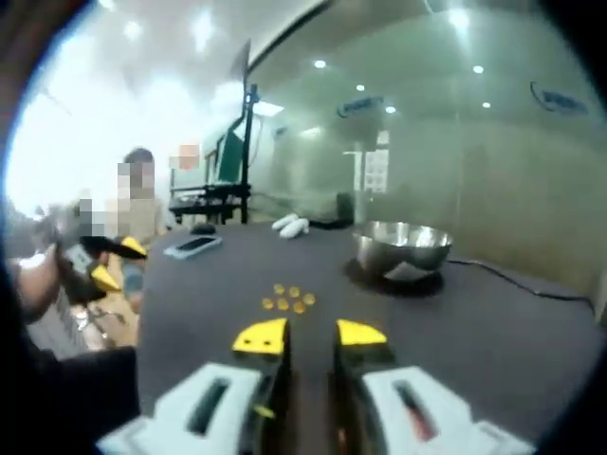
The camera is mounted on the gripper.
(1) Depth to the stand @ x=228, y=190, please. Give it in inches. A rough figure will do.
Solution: 35 inches
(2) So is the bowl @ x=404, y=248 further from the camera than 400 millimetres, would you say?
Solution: no
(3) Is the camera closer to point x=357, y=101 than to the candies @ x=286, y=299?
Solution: no
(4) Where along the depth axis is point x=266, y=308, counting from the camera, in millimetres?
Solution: 247 millimetres
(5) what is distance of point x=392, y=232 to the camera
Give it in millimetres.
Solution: 412 millimetres
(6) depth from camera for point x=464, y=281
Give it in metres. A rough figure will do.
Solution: 0.32 metres
